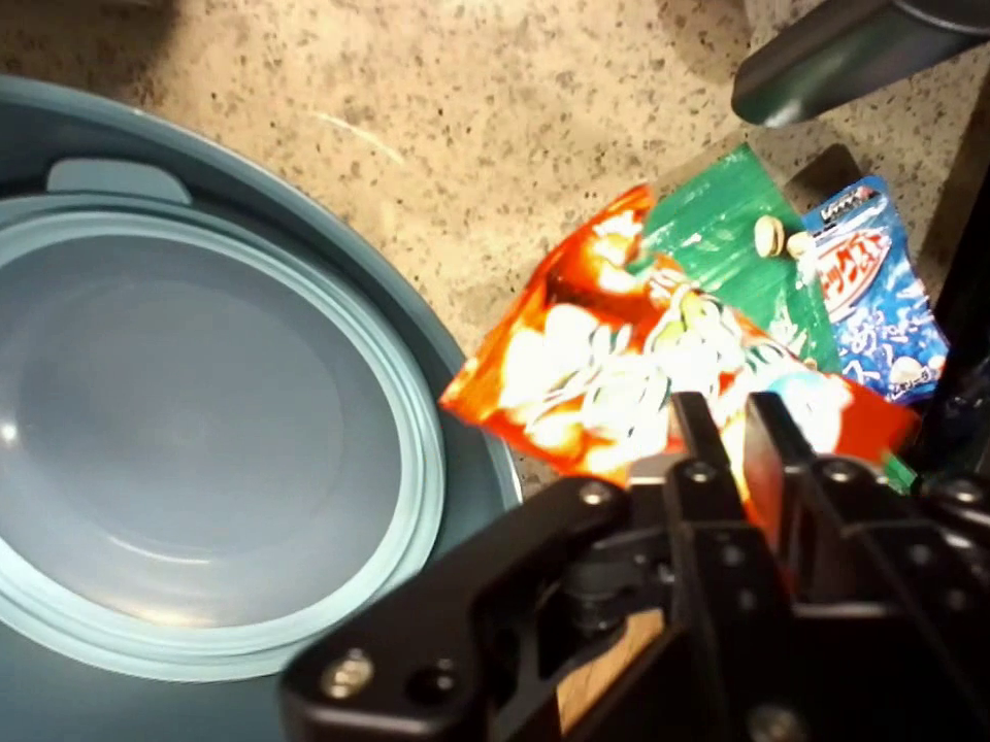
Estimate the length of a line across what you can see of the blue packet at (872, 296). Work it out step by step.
True size ≈ 4.6 cm
Opposite edges: (827, 314), (919, 279)
Apparent size = √((919 − 827)² + (314 − 279)²) = 98 px
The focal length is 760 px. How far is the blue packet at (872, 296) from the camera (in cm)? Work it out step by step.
Distance = focal length × true size / apparent size = 760 × 4.6 / 98 = 35.7 cm
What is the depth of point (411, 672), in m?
0.08
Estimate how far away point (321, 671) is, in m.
0.08
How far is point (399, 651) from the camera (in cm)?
8.7
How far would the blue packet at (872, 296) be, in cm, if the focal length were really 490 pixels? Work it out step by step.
Distance = focal length × true size / apparent size = 490 × 4.6 / 98 = 23.0 cm
